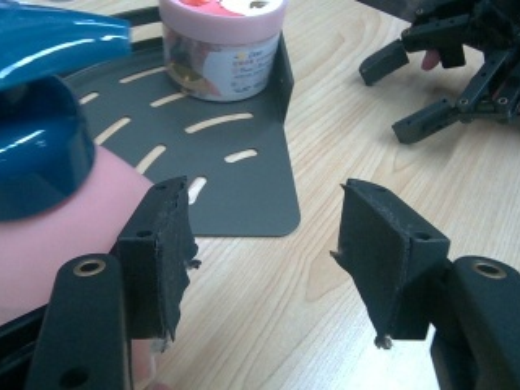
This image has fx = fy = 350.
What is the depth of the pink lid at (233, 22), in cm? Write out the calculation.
True span ≈ 8.3 cm
Edge pixels: (166, 22), (281, 22)
Span in the image = 281 - 166 = 115 px
Distance = focal length × true span / span in the image = 350 × 8.3 / 115 = 25.3 cm
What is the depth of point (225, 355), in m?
0.172
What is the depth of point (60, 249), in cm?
7.9
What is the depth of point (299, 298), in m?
0.193
